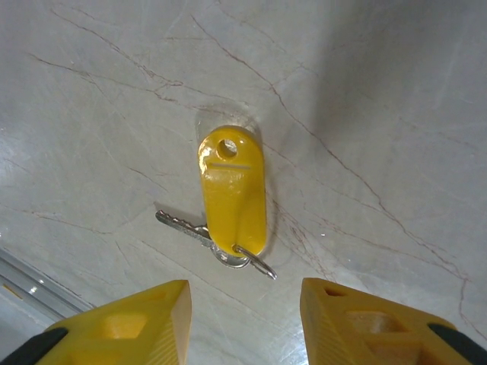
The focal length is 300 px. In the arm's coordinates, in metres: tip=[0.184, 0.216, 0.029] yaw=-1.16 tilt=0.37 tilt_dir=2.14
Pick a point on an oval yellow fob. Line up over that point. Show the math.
Oval yellow fob: at (230, 155)
Where the gripper would land: (263, 255)
Offset right in the picture ≈ -0.010 m
Offset up in the picture ≈ 0.039 m
Picture right, in the arm's axes = (cos(yaw), sin(yaw)) = (cos(-1.16), sin(-1.16)) = (0.399, -0.917)
Picture up, in the arm's axes = (-sin(yaw), cos(yaw)) = (0.917, 0.399)
Move = offset right × picture right + offset up × picture up = -0.010 × (0.399, -0.917) + 0.039 × (0.917, 0.399) = (0.032, 0.025) m
New position = tip + move = (0.184, 0.216) + (0.032, 0.025) = (0.216, 0.241) m
Length of the move = √(0.032² + 0.025²) = 0.041 m
Already lined up (within 0.02 m)? 0.041 ≥ 0.02, so no
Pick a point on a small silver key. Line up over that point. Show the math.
Small silver key: at (198, 232)
Where the gripper would land: (263, 255)
Offset right in the picture ≈ -0.027 m
Offset up in the picture ≈ 0.002 m
Picture right, in the arm's axes = (cos(yaw), sin(yaw)) = (cos(-1.16), sin(-1.16)) = (0.399, -0.917)
Picture up, in the arm's axes = (-sin(yaw), cos(yaw)) = (0.917, 0.399)
Move = offset right × picture right + offset up × picture up = -0.027 × (0.399, -0.917) + 0.002 × (0.917, 0.399) = (-0.009, 0.026) m
New position = tip + move = (0.184, 0.216) + (-0.009, 0.026) = (0.175, 0.242) m
Length of the move = √((-0.009)² + 0.026²) = 0.028 m
Already lined up (within 0.02 m)? 0.028 ≥ 0.02, so no
